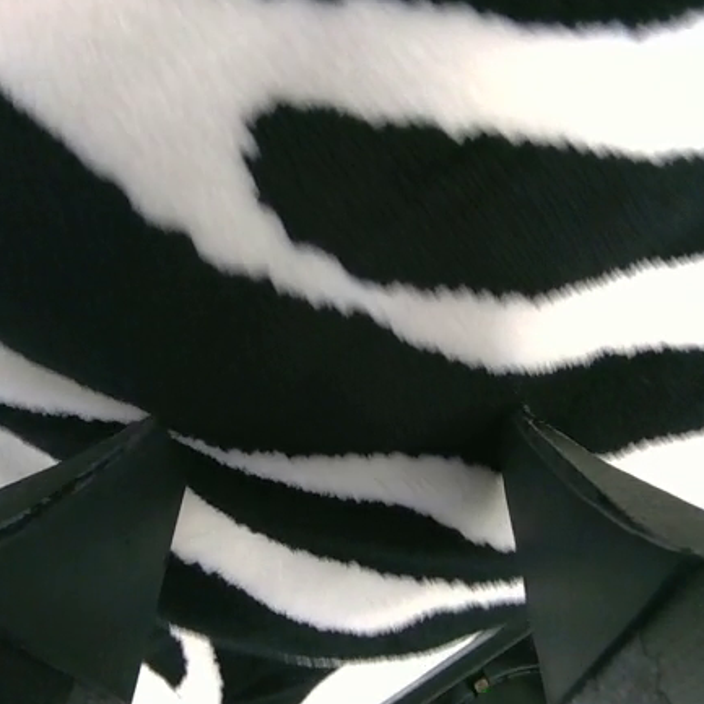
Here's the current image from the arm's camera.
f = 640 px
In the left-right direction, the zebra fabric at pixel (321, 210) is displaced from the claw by three millimetres to the left.
